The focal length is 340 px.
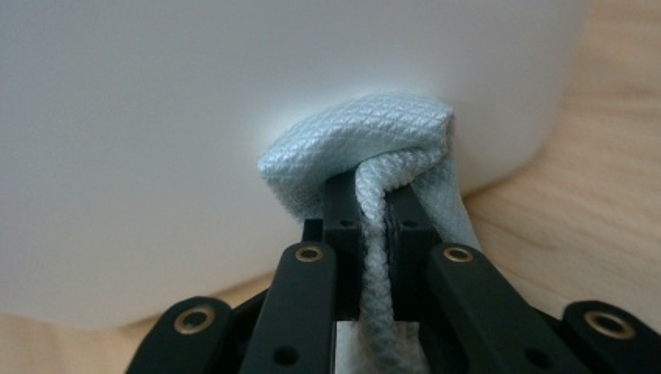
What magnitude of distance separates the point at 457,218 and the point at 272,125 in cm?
6.0

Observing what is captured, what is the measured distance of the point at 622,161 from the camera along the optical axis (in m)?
0.140

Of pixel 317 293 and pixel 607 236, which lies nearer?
pixel 317 293

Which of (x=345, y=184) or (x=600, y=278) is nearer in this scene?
(x=345, y=184)

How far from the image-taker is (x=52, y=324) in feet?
0.612

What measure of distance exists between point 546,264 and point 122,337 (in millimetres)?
194

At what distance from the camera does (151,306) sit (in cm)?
16.6

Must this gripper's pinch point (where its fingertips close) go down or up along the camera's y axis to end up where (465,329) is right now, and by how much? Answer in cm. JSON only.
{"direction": "down", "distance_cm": 1.7}

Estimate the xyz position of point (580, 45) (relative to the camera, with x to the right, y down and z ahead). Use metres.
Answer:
(0.137, -0.077, 0.184)

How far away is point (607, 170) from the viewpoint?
0.139 meters

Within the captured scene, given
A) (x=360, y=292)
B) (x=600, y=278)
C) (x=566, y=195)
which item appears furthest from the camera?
(x=566, y=195)

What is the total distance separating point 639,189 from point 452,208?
0.090m

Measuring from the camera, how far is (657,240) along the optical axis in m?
0.119

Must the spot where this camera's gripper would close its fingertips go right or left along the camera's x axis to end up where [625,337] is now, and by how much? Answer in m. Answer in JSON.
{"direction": "right", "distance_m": 0.037}

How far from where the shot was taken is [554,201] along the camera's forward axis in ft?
0.455

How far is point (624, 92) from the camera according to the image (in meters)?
0.158

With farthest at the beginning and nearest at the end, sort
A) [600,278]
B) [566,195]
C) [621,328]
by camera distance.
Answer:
1. [566,195]
2. [600,278]
3. [621,328]

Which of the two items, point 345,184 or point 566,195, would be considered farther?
point 566,195

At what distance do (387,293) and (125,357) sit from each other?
148mm

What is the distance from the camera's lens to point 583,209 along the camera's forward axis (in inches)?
5.25

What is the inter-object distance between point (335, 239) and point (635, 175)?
0.443 ft

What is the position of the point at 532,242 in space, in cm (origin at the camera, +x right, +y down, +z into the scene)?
(7.9, 2.2, 13.2)

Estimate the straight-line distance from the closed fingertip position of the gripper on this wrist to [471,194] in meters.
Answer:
0.069

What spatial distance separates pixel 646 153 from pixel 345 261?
144 mm

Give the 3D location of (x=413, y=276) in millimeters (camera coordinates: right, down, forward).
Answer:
(19, 21, 78)

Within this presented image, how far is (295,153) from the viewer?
0.286 ft

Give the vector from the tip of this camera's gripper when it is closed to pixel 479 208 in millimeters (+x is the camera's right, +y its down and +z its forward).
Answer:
(56, 3, 35)
